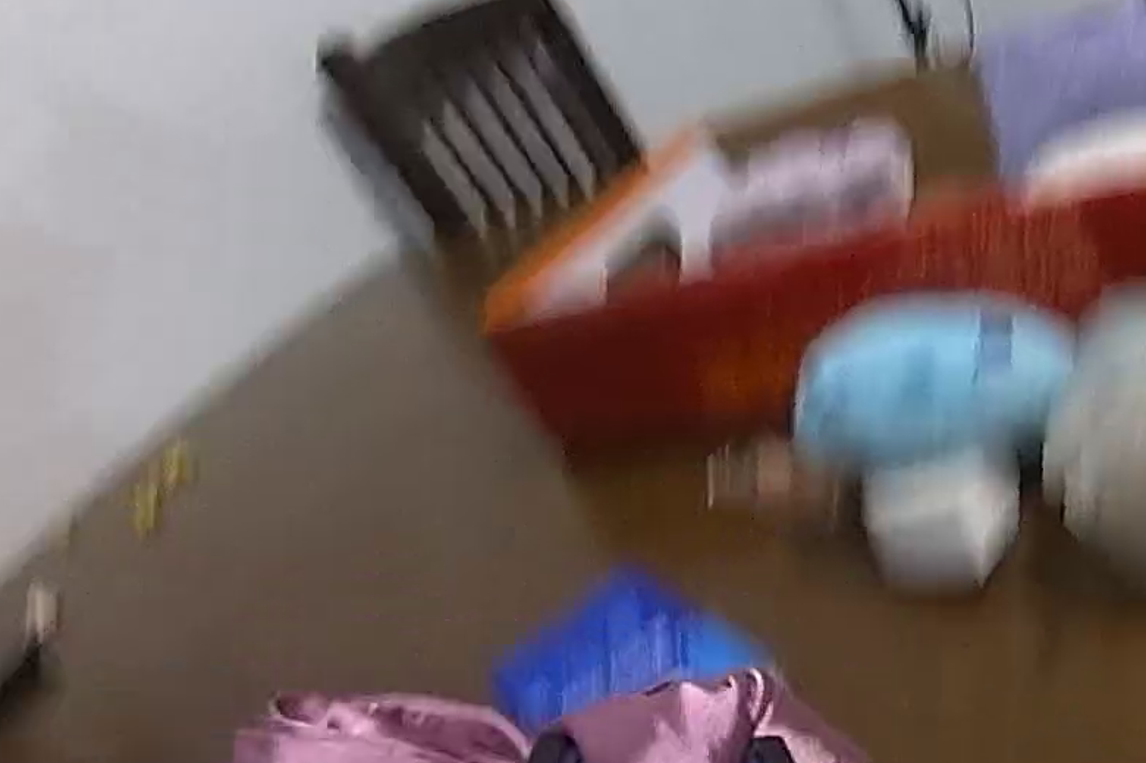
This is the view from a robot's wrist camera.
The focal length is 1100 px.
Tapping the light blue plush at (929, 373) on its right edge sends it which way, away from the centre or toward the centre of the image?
toward the centre

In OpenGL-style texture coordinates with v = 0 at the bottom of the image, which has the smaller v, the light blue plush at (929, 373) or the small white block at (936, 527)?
the small white block

